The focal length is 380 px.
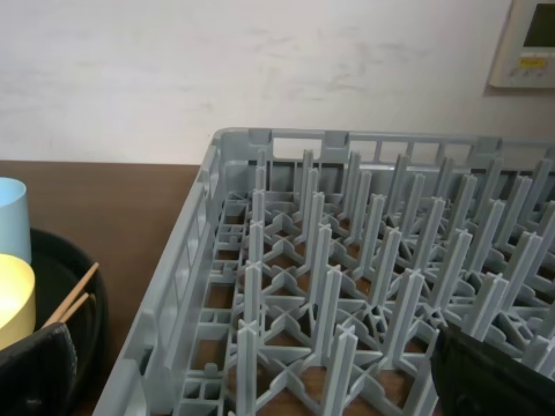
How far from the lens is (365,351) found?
0.29 metres

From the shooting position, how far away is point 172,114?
58.1 centimetres

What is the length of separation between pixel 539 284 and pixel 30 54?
707mm

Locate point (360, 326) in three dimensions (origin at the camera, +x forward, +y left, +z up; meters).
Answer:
(0.313, -0.067, -0.097)

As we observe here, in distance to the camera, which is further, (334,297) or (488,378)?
(334,297)

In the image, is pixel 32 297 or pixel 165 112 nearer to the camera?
pixel 32 297

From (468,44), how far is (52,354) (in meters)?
0.62

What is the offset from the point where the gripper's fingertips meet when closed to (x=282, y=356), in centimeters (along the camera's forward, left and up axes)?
(18.8, -1.0, -7.7)

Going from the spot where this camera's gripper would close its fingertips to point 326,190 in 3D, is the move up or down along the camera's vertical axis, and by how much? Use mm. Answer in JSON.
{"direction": "up", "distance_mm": 58}

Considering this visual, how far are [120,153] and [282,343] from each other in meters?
0.46

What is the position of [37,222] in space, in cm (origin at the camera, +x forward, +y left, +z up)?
(44.9, 30.2, -1.8)

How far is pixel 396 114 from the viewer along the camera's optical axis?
0.59 meters

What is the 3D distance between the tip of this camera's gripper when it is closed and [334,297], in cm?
17.8

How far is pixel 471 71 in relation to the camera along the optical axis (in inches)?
22.27

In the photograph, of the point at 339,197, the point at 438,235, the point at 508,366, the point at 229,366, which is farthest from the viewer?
the point at 339,197

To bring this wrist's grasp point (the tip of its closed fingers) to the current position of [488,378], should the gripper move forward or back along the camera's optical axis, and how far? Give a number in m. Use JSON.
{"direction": "back", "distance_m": 0.018}

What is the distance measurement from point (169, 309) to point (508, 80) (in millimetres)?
587

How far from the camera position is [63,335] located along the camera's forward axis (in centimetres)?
8.6

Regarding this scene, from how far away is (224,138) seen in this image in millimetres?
457

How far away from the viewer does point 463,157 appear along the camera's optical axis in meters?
0.53

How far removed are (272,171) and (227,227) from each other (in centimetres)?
11.0

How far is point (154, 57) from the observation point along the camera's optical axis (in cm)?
53.8

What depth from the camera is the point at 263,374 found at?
0.27 m

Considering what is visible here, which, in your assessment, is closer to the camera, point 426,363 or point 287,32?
point 426,363

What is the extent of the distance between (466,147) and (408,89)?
0.406 ft

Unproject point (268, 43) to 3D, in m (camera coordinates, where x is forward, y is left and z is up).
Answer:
(0.535, 0.013, 0.236)

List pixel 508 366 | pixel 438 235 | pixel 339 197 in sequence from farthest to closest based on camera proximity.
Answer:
pixel 339 197 → pixel 438 235 → pixel 508 366
